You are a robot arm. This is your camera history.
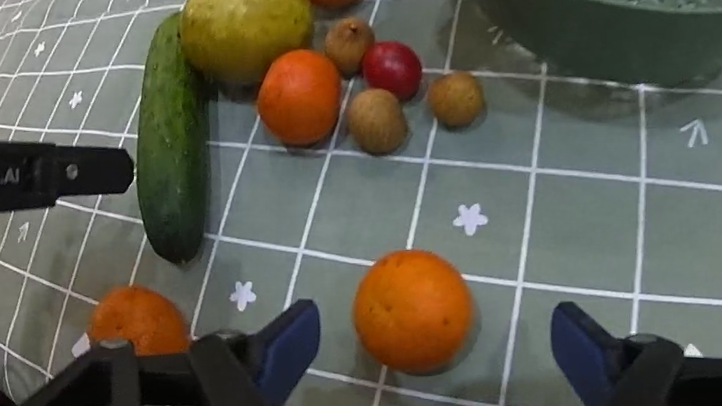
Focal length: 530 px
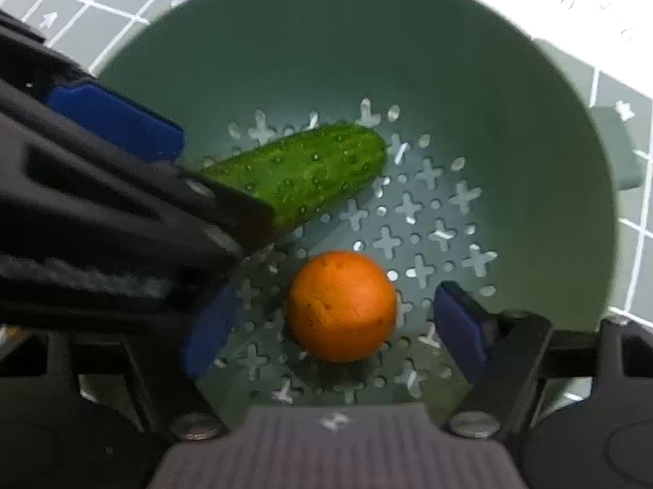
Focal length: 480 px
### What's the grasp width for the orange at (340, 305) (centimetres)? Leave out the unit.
4.4

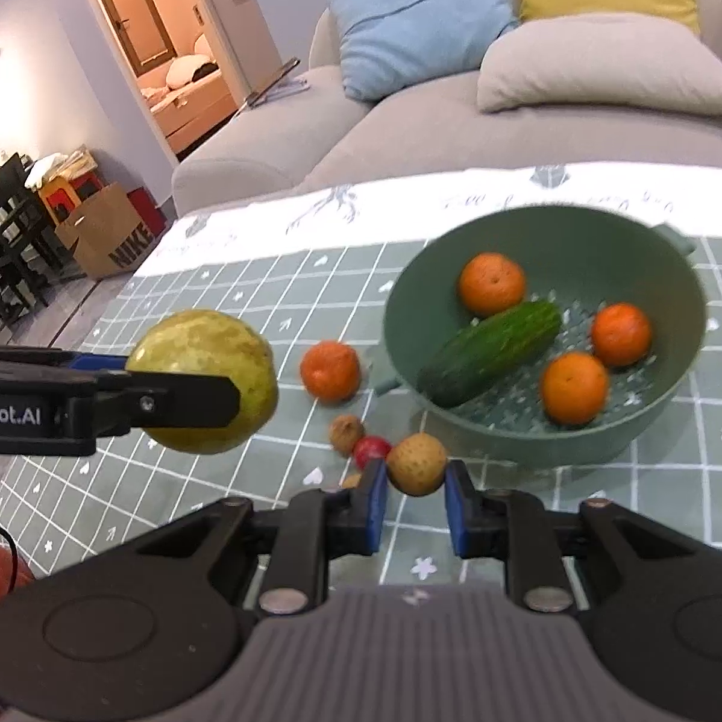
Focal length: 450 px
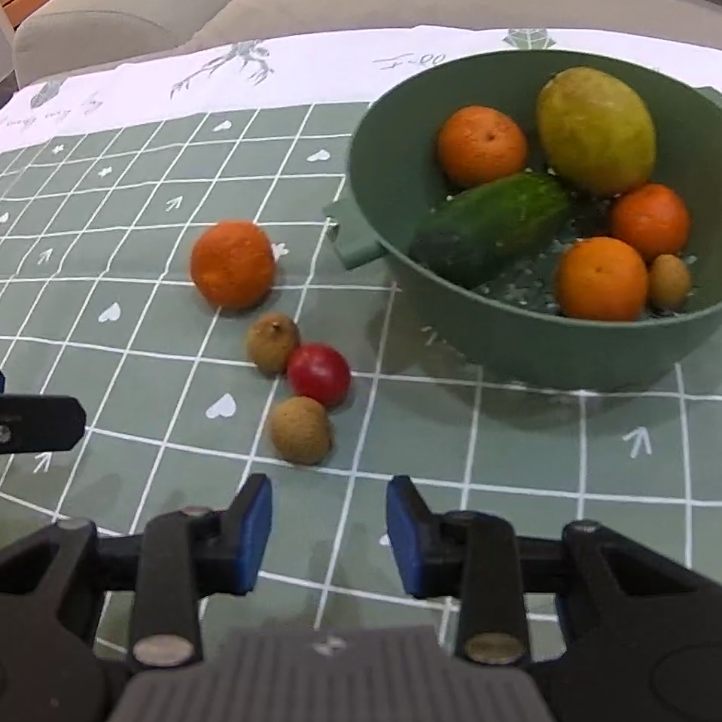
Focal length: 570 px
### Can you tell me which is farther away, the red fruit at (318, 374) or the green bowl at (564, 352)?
red fruit

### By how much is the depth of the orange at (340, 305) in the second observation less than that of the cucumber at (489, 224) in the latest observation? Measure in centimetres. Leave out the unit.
2.8

